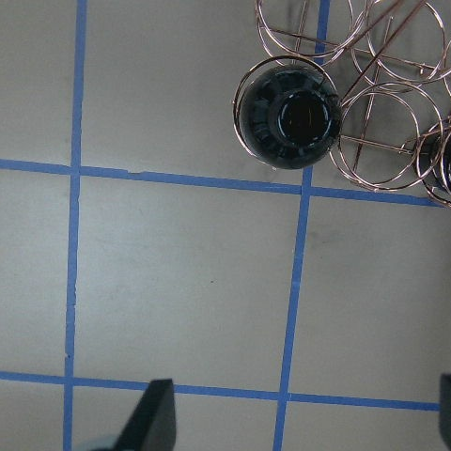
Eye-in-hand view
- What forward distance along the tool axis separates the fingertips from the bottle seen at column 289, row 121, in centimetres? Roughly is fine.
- 5 centimetres
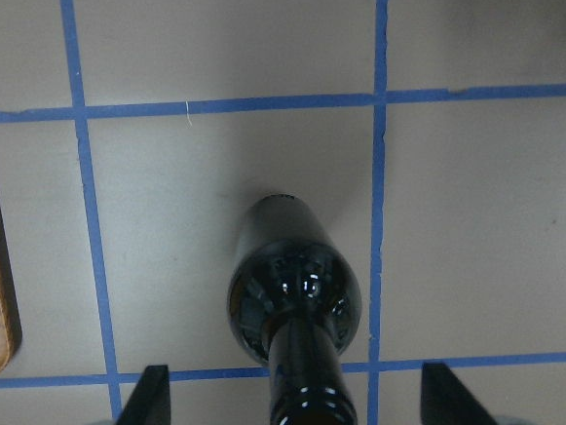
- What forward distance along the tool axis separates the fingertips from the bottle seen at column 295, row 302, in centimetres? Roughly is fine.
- 5 centimetres
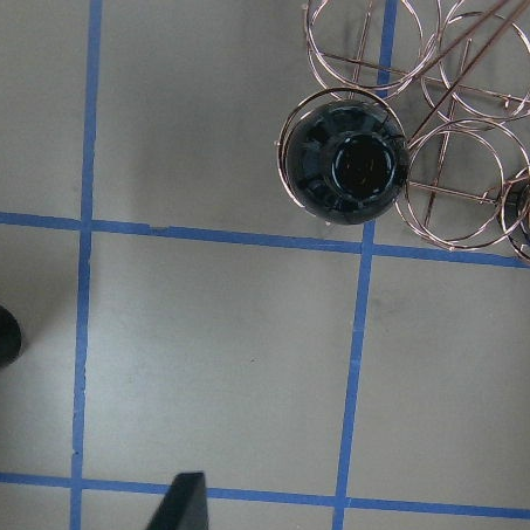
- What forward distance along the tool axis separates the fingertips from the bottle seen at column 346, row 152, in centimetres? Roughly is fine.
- 6 centimetres
